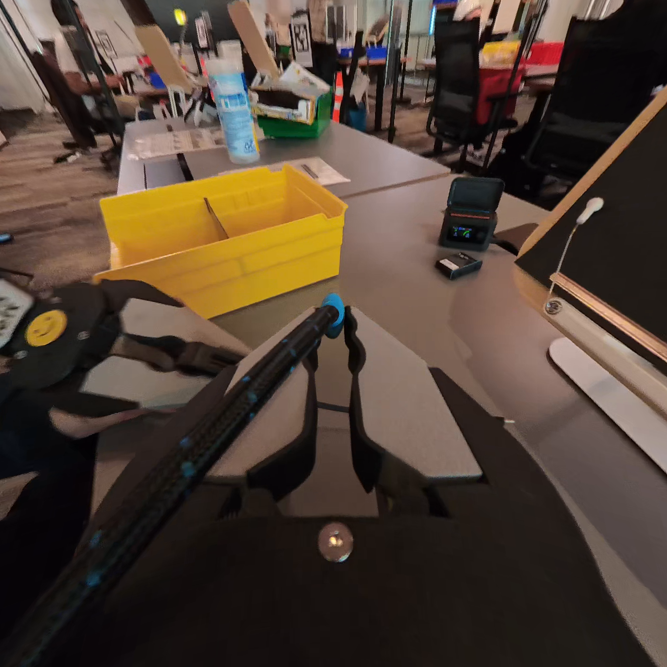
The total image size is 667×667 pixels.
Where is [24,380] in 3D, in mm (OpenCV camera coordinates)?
(-191, 30, 183)

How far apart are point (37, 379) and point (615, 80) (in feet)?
7.381

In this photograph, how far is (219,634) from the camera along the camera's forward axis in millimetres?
40

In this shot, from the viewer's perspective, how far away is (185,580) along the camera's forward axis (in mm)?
45

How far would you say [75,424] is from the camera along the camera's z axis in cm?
24.1

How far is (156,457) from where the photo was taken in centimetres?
6.8

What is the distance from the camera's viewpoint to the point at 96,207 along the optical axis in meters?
2.624

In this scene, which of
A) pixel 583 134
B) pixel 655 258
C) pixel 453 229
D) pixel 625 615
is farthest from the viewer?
pixel 583 134

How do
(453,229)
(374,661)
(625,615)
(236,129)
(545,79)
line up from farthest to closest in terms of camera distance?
(545,79) > (236,129) > (453,229) > (625,615) > (374,661)

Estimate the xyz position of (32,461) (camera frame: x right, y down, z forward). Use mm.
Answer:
(-258, 111, 254)

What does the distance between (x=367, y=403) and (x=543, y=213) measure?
2.174ft

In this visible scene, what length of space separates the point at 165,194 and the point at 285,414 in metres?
0.486

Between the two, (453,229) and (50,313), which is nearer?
(50,313)

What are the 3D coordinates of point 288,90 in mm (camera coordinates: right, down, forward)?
(-129, -695, 865)

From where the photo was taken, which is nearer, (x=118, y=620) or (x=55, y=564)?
(x=118, y=620)

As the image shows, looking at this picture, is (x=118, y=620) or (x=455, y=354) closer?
(x=118, y=620)

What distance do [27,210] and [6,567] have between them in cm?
357.4

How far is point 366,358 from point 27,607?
0.443 meters

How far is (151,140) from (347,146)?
0.711 m

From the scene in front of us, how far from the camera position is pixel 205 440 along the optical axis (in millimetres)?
70

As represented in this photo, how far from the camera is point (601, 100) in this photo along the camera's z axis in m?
1.472

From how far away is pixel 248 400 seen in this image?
80 millimetres

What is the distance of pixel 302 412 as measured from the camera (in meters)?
0.078
